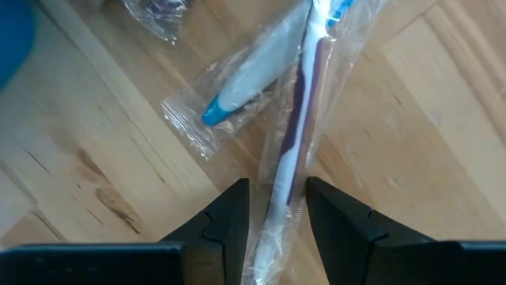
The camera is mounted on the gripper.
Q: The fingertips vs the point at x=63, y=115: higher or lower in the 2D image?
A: lower
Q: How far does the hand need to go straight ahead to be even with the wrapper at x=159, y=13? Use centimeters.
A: approximately 1.9 cm
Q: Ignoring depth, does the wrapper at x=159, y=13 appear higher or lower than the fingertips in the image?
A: higher
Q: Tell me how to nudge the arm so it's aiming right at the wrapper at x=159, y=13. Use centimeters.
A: 5.1 cm left, 6.8 cm up
